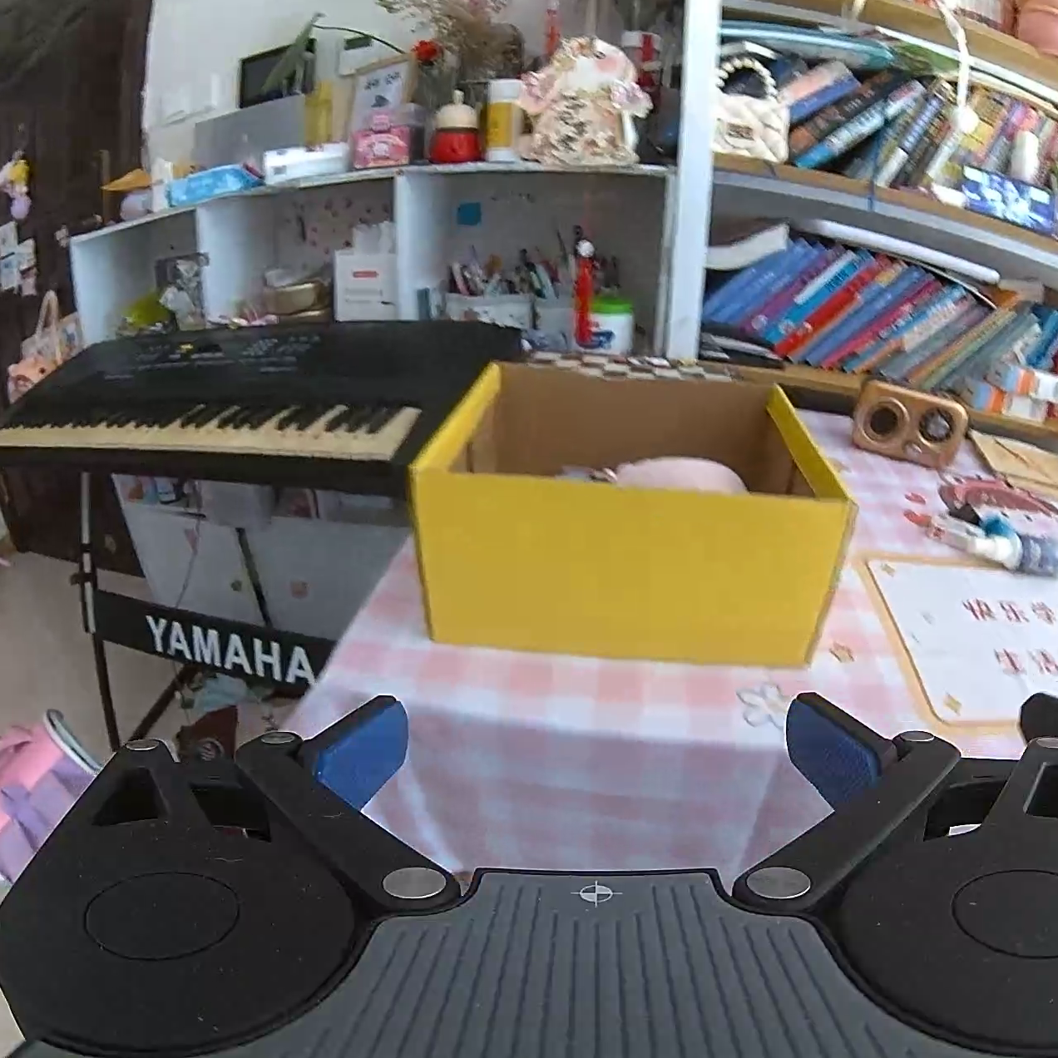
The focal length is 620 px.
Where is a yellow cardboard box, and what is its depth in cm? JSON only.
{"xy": [530, 560], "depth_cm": 33.7}
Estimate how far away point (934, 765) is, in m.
0.084
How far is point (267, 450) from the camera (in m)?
0.587
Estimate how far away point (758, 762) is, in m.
0.323
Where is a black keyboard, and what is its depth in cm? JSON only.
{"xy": [336, 406], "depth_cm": 67.7}
